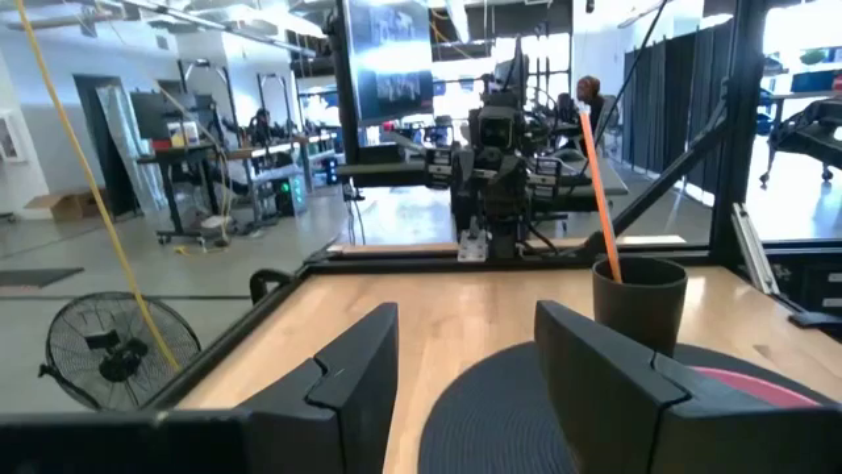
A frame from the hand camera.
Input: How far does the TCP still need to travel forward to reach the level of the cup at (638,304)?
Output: 213 millimetres.
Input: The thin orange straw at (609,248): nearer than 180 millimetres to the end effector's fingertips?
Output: No.
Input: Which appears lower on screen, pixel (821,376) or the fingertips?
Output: Pixel (821,376).
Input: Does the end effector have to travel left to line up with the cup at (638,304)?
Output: No.
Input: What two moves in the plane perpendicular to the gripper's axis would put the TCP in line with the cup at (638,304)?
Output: Right 165 millimetres, then down 112 millimetres.
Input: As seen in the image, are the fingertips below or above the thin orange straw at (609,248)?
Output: Below.
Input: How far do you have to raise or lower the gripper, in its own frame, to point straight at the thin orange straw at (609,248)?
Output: Down 90 millimetres.
